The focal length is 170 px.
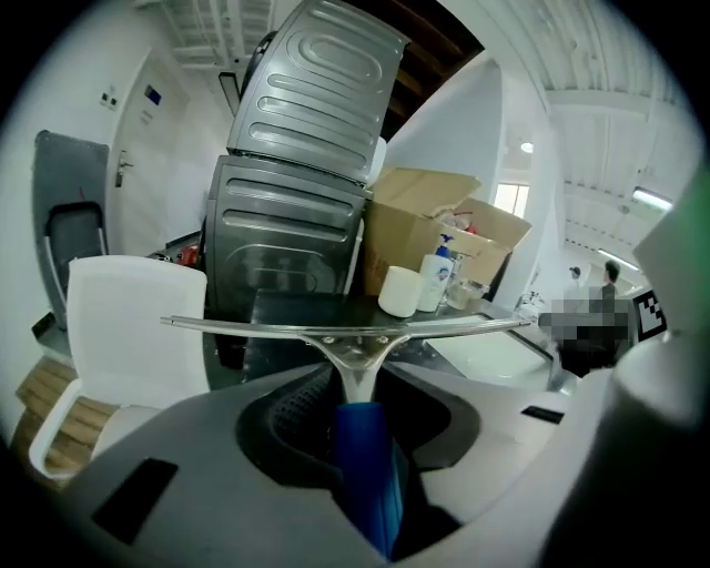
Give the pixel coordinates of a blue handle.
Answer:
(361, 455)

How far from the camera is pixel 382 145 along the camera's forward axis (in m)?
0.560

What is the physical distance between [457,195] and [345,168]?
380mm

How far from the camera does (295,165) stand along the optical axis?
0.455 meters

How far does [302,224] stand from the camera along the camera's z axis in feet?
1.776

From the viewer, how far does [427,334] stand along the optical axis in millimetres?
129

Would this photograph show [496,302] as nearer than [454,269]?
No

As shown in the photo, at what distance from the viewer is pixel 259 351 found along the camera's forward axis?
0.597ft

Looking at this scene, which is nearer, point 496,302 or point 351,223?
point 351,223

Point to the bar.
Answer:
(346, 332)

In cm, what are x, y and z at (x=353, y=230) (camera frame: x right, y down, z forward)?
(-0.8, -20.6, 62.6)

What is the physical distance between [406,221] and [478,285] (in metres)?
0.291

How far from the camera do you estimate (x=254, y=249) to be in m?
0.508

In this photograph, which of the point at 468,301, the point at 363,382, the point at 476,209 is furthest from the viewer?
the point at 476,209

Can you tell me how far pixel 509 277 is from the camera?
1.355m

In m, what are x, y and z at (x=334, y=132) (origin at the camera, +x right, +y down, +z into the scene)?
(-0.069, -0.504, 0.445)

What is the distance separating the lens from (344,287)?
0.721 metres

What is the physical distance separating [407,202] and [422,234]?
15.0cm

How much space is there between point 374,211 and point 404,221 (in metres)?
0.185
